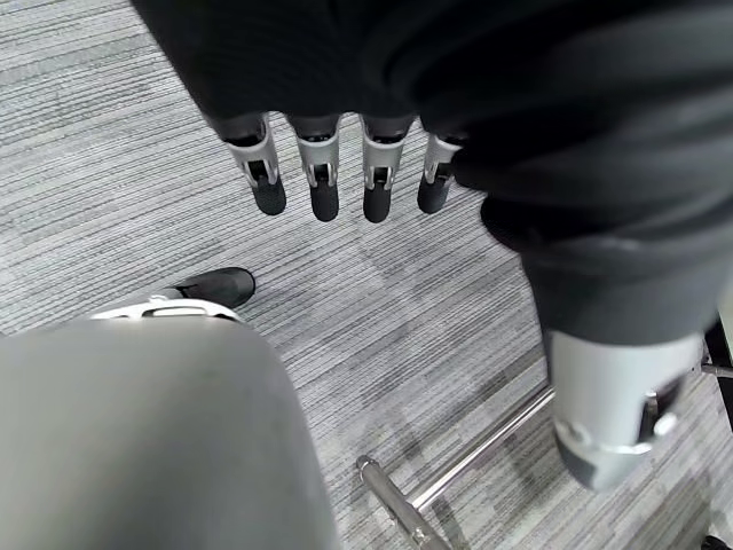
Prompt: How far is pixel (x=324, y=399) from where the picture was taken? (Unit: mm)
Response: 640

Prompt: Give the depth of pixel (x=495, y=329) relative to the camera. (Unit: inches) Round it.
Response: 31

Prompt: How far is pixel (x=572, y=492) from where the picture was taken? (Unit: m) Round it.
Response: 0.85

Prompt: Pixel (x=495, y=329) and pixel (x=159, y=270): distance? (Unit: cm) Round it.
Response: 65

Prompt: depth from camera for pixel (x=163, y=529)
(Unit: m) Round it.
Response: 0.10

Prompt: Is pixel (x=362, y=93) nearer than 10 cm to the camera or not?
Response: Yes.

